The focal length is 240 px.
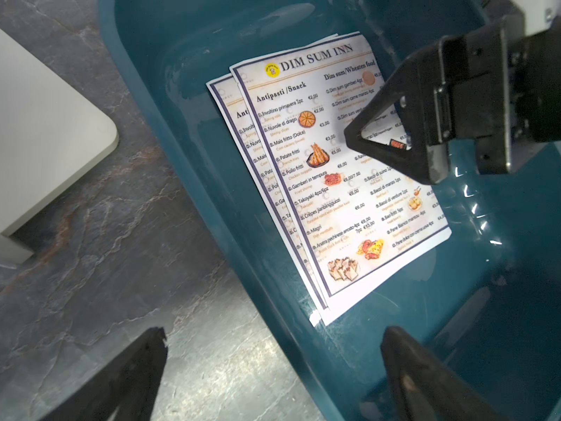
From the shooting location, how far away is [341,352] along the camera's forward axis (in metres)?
0.198

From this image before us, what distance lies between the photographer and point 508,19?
4.26 inches

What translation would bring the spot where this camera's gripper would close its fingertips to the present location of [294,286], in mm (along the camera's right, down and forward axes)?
(16, 8, 97)

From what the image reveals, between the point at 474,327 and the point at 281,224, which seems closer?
the point at 281,224

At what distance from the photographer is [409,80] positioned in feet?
0.460

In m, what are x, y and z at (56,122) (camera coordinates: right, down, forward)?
(-0.161, -0.059, 0.160)

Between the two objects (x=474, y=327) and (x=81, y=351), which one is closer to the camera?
(x=81, y=351)

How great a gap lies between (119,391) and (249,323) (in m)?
0.123

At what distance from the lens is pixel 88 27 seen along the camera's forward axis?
0.175 meters

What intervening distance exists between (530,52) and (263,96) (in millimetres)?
157

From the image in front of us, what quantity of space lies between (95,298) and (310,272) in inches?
6.24

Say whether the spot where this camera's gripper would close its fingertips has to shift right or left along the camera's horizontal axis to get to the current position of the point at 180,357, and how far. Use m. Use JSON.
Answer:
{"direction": "left", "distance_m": 0.068}

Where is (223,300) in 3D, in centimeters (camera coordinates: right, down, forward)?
(-4.5, 6.5, 18.1)

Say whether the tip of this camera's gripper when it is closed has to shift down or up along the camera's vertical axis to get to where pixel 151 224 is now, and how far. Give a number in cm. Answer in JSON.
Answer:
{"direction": "up", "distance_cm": 3.9}

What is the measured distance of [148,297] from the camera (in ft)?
0.548

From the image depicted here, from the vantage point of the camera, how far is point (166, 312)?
0.555 ft

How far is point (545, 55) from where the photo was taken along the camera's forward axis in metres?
0.104

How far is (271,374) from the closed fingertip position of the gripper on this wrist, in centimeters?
11.2

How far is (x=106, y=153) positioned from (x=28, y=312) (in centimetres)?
11.0

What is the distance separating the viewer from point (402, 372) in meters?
0.085

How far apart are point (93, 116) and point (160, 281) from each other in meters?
0.125

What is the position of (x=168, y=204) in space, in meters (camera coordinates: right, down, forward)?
(-0.087, -0.005, 0.177)

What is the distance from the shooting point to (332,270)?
0.203 metres

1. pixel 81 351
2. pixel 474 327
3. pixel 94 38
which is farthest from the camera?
pixel 474 327

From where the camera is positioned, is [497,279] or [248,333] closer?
[248,333]

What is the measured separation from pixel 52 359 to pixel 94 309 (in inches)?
1.40

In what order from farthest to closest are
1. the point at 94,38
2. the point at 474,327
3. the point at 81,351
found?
1. the point at 474,327
2. the point at 94,38
3. the point at 81,351
